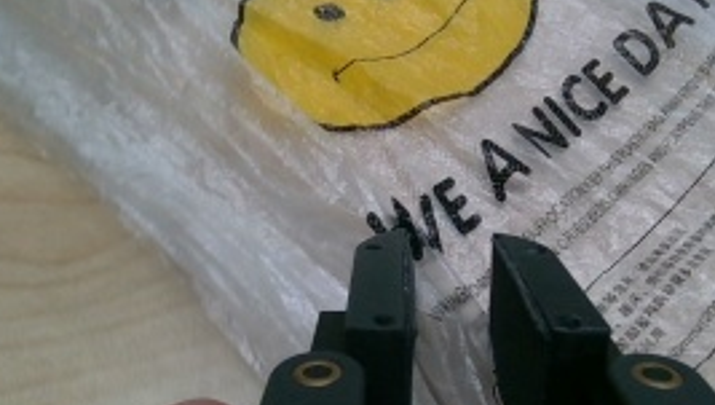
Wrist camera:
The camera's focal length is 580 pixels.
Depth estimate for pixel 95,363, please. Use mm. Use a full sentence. Pixel 95,363 appears at a camera distance of 110 millimeters.
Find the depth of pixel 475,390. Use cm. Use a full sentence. Pixel 475,390 appears at a camera distance of 8.8 centimeters.
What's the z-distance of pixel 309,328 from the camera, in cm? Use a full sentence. In this image, the depth of pixel 309,328 is roughly 9.4 centimeters.
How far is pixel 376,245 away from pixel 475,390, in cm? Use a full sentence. The vector from pixel 376,245 to pixel 475,390 has a length of 2.8 centimeters.
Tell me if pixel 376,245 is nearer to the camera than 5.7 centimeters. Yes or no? No.
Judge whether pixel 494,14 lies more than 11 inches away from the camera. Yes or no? No.
